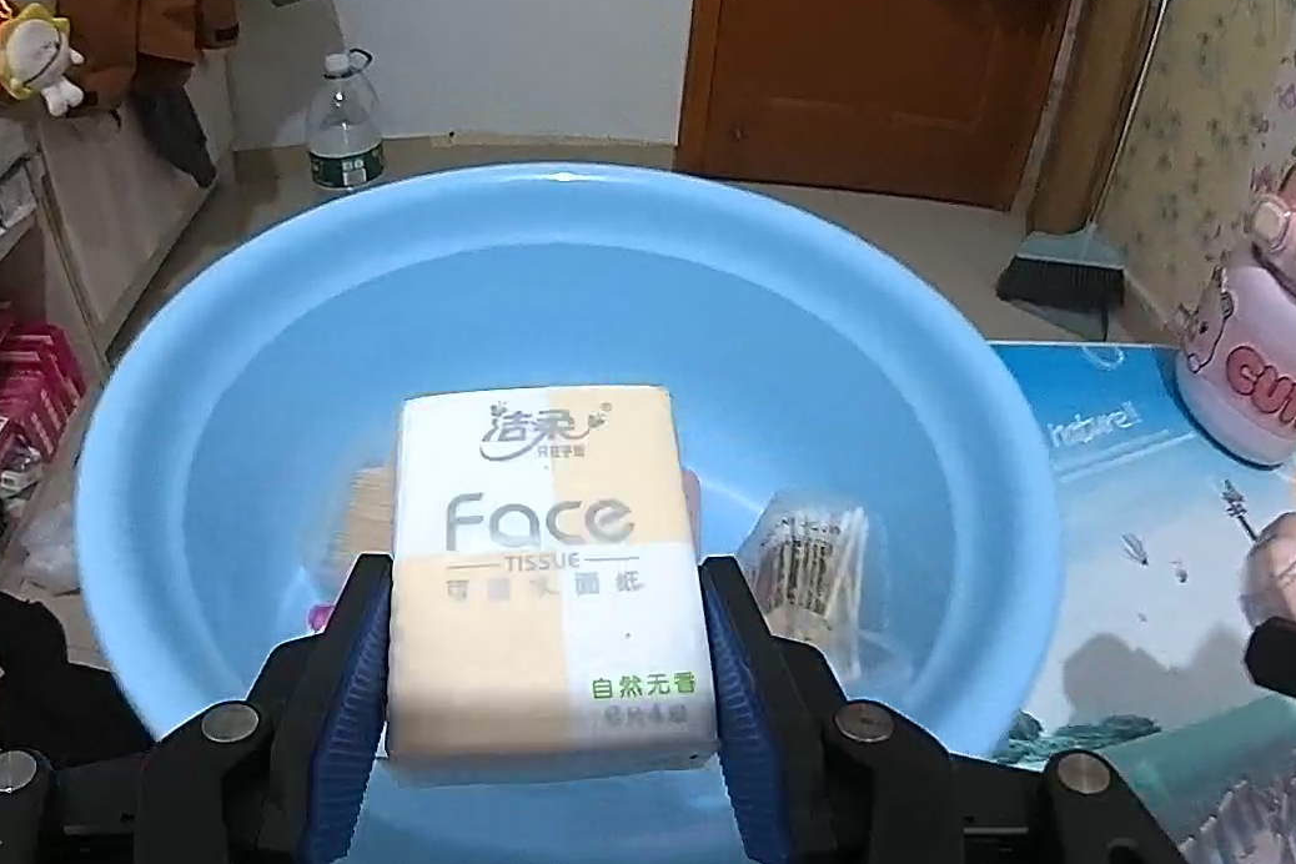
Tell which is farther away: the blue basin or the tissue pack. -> the blue basin
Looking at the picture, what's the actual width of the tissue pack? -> 46 mm
